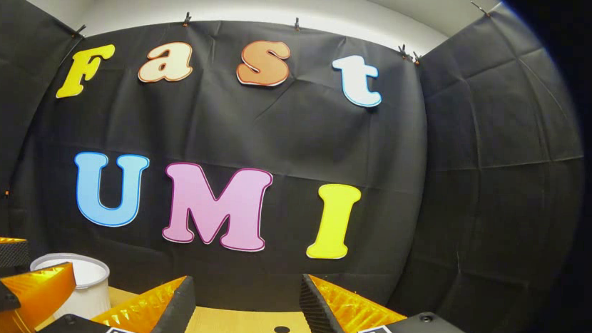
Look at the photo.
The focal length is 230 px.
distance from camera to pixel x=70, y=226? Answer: ~63.0 cm
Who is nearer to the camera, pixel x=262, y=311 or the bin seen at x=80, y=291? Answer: The bin seen at x=80, y=291
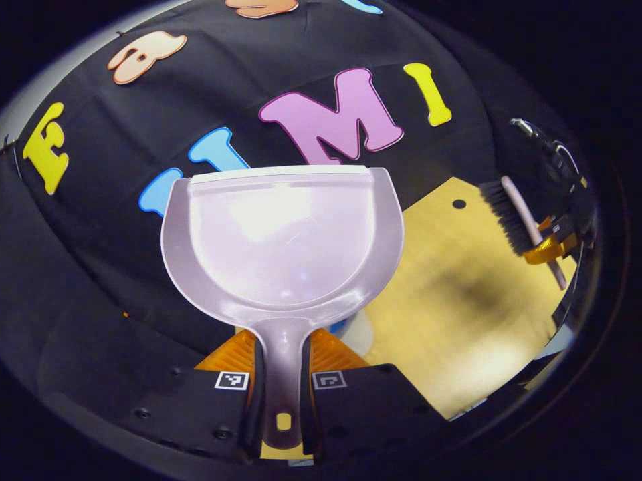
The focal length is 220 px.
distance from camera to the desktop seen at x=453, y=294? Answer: ~39.3 cm
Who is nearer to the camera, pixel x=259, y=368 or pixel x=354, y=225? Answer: Pixel x=259, y=368
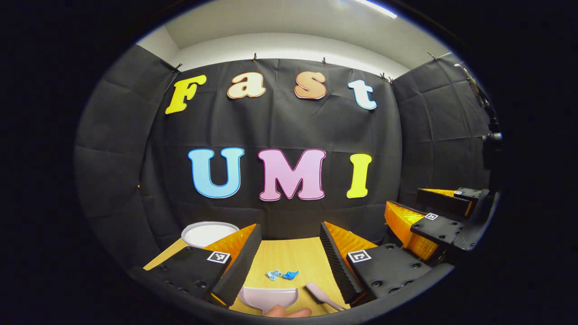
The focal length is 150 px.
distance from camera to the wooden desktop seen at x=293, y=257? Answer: ~50.6 cm
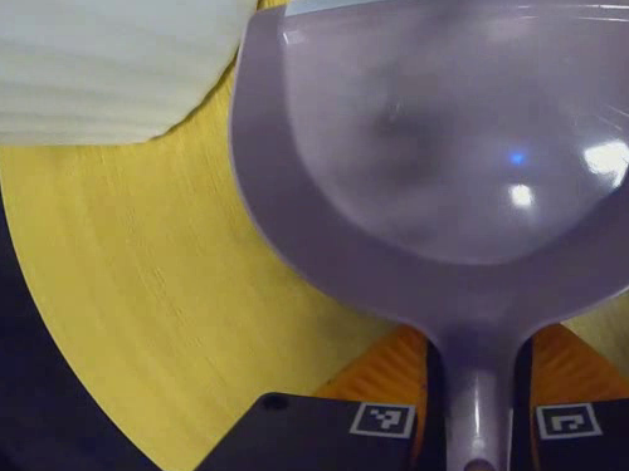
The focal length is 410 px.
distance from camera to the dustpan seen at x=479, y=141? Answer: ~14.0 cm
